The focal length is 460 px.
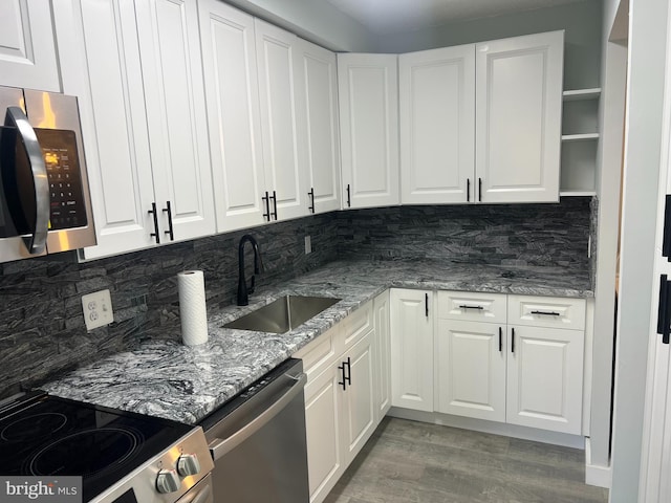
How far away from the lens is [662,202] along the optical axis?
3.69 ft

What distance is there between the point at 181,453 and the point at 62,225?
2.12ft

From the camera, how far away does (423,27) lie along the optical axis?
3.11 m

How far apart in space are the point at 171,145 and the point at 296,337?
33.2 inches

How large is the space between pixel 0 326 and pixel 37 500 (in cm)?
64

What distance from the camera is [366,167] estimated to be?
2908 mm

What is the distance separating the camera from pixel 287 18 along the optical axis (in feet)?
7.25

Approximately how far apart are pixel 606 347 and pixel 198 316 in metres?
1.92

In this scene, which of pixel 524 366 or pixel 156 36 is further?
pixel 524 366

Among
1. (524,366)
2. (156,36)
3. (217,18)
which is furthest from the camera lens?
(524,366)

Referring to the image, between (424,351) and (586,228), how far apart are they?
1.26 m

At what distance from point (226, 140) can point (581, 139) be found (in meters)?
2.07

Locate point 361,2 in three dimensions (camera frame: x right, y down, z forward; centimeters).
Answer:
(14, -140, 260)

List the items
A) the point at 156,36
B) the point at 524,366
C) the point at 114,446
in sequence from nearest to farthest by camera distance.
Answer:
the point at 114,446
the point at 156,36
the point at 524,366

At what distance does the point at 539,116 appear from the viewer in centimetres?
261

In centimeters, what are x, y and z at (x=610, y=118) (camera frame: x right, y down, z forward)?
(125, -60, 211)

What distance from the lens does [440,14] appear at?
2.85 metres

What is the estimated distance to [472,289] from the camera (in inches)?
102

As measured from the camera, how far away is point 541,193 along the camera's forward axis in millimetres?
2660

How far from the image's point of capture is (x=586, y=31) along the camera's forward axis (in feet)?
8.99

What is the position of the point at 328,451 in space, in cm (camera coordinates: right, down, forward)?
(-3, 91, 211)

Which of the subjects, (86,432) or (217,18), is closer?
(86,432)

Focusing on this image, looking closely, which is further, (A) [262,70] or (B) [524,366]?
(B) [524,366]
